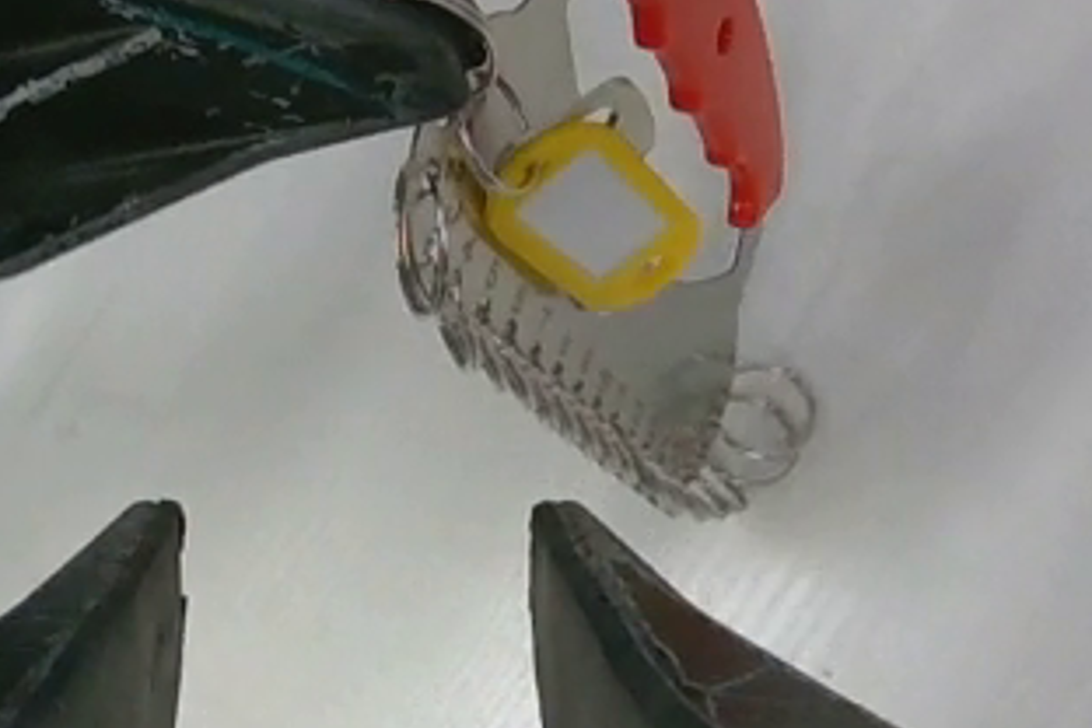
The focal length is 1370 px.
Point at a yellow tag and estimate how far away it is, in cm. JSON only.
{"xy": [579, 211], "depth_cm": 18.7}
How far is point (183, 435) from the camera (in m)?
0.376
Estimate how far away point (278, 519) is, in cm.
35.6
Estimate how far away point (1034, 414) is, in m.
0.275
